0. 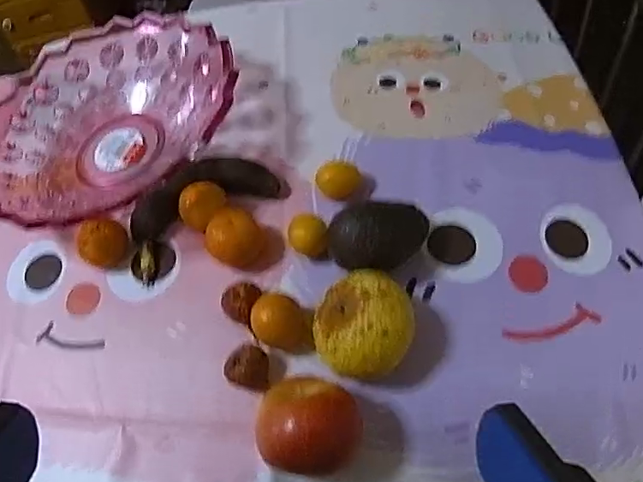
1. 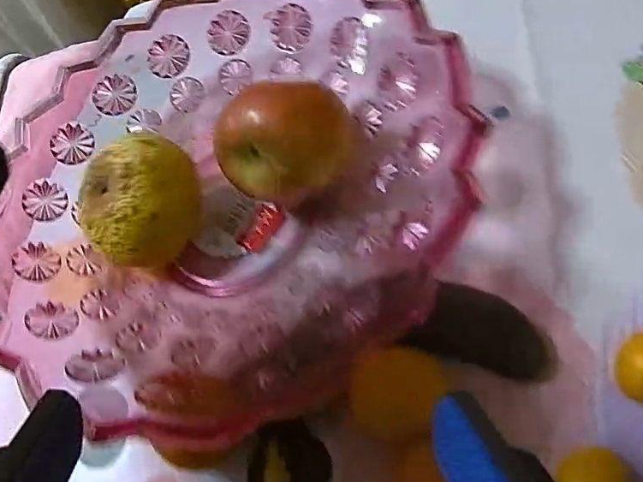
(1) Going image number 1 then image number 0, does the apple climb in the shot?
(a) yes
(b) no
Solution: b
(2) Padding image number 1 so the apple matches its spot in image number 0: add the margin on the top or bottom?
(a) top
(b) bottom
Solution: a
